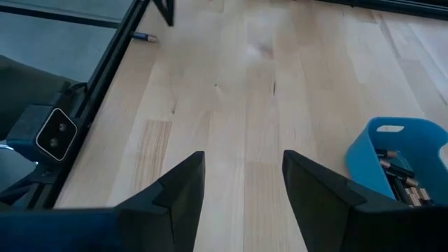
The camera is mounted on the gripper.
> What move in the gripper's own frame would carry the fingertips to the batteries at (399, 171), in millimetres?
right by 200 millimetres, then down by 91 millimetres, then forward by 139 millimetres
